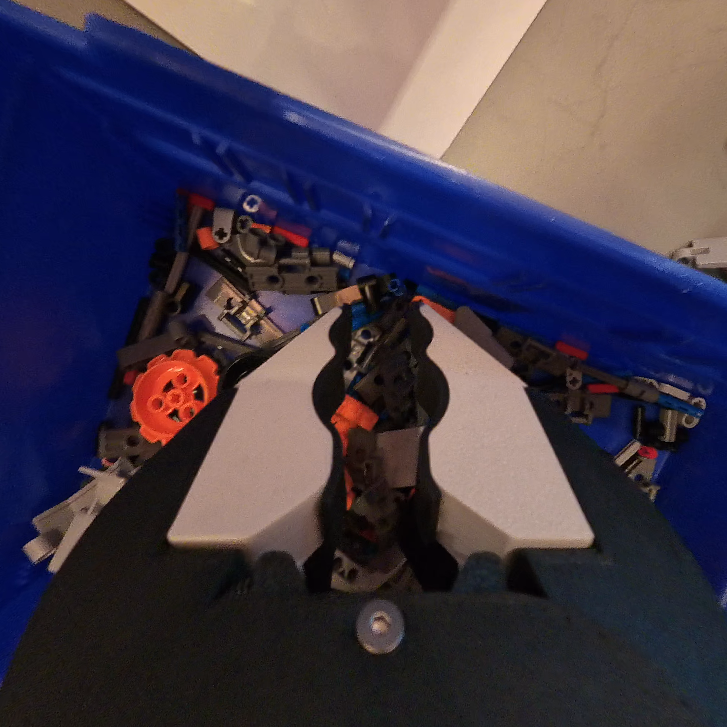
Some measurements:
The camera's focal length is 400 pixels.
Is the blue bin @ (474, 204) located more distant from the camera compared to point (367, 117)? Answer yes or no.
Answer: no
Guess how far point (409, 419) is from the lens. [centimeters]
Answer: 17.7 centimeters
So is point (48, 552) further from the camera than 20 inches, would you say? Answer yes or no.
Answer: no
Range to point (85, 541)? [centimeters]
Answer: 6.6 centimeters
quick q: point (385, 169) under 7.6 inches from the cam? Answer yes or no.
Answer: yes
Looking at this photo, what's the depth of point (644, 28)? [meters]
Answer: 0.166 meters
